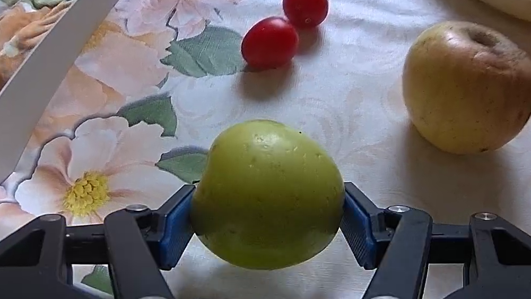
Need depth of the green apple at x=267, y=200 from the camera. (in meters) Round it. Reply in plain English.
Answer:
Looking through the camera, the green apple at x=267, y=200 is about 0.11m away.
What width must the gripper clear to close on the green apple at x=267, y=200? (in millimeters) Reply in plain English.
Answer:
The true width of the green apple at x=267, y=200 is 46mm.
